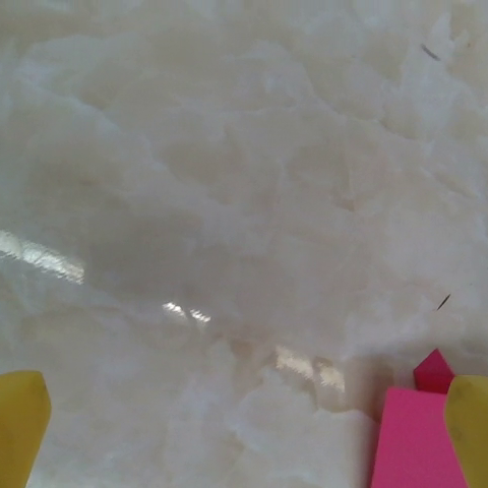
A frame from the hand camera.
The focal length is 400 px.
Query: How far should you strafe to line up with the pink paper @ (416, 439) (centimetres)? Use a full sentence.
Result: Measured sideways from the fingers, the position of the pink paper @ (416, 439) is 6.7 centimetres to the right.
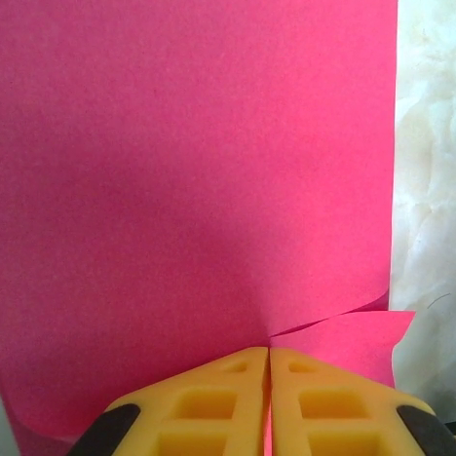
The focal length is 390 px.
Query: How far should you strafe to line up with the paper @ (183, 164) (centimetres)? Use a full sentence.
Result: Measured sideways from the fingers, the position of the paper @ (183, 164) is 1.6 centimetres to the left.
